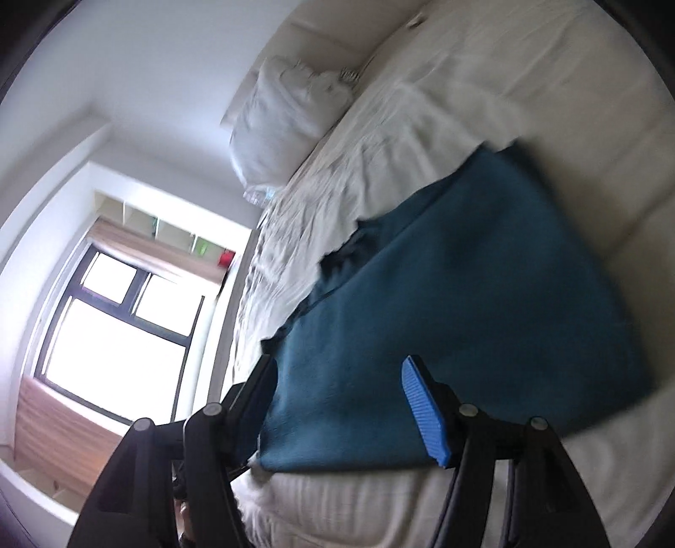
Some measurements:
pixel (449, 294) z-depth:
18.3cm
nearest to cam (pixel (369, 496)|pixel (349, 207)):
Pixel (369, 496)
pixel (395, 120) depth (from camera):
42.7cm
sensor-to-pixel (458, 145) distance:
24.7cm
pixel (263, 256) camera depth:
92.2cm
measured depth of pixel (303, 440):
26.8cm
